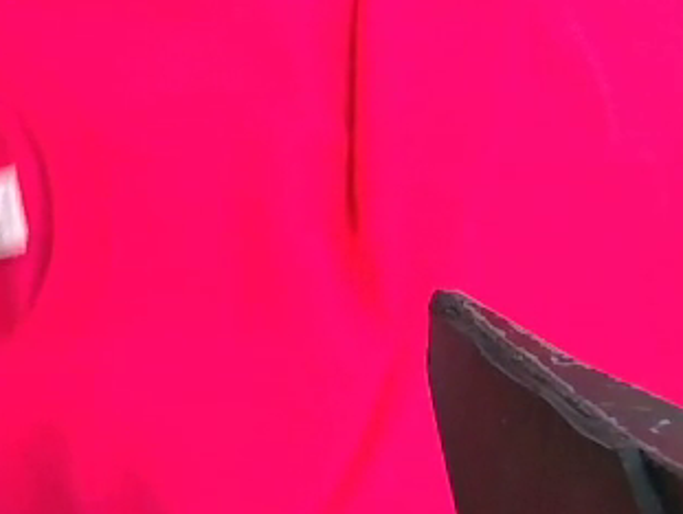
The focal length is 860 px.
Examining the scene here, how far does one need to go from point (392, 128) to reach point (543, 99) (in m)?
0.121

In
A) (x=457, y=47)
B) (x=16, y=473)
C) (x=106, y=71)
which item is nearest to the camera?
(x=16, y=473)

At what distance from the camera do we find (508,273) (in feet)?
1.567

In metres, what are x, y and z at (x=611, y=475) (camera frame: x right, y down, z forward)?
(0.025, 0.020, 0.086)

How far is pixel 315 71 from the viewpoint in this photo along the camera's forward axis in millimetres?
413

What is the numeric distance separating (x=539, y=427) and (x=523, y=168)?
406 millimetres

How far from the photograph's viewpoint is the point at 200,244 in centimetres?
36.3

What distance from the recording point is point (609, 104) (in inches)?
21.69

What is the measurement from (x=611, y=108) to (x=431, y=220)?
0.174 meters

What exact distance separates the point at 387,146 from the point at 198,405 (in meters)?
0.164

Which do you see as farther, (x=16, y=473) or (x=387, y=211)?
(x=387, y=211)

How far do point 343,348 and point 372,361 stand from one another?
1.8 centimetres

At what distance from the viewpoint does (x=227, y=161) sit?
0.377 meters

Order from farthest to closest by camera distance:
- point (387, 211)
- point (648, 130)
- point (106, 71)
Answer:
point (648, 130), point (387, 211), point (106, 71)

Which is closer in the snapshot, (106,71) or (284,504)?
(106,71)

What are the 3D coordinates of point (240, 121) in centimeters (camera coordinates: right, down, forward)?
(-4.6, -6.1, 38.3)

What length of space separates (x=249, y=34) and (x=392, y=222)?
0.116 metres

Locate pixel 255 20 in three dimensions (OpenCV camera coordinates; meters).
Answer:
(-0.040, -0.110, 0.395)

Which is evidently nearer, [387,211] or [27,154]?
[27,154]

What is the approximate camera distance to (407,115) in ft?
1.466

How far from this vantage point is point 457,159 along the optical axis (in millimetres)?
465

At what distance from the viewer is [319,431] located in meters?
0.389

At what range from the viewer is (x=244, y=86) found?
0.386 m
